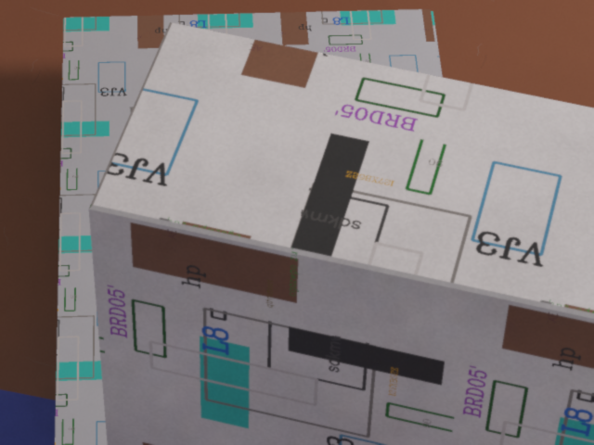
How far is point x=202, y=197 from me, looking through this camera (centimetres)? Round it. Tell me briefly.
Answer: The camera is separated from point x=202, y=197 by 47 centimetres.
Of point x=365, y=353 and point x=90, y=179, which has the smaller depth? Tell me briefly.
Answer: The nearer to the camera, of point x=365, y=353 and point x=90, y=179, is point x=365, y=353.
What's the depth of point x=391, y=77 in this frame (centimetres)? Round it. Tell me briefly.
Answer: The camera is separated from point x=391, y=77 by 49 centimetres.
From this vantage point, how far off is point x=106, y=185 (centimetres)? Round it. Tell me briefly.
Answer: The z-distance from the camera to point x=106, y=185 is 47 centimetres.
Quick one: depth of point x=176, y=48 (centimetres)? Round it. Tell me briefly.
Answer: In this image, the depth of point x=176, y=48 is roughly 50 centimetres.
